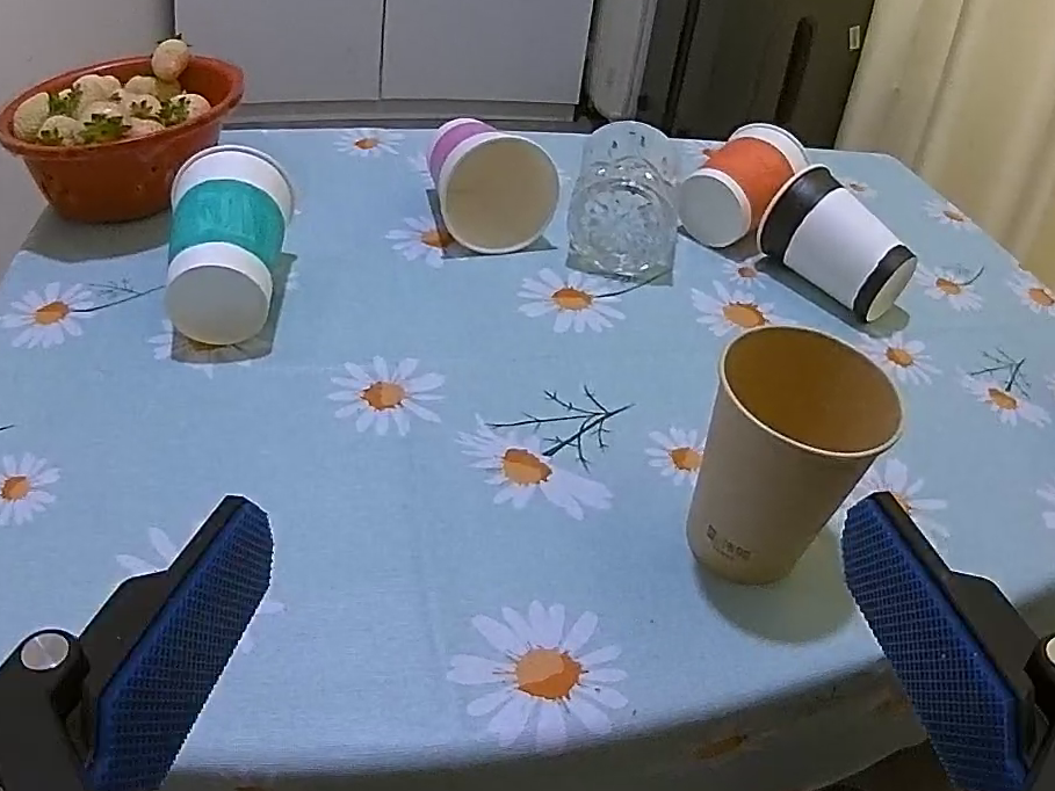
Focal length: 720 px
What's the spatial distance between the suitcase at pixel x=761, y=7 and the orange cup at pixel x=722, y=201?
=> 93.4 cm.
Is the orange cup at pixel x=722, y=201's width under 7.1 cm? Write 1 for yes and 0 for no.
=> 1
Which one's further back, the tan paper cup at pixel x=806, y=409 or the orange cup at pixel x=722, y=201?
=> The orange cup.
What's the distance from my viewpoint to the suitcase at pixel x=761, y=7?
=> 122.5 cm.
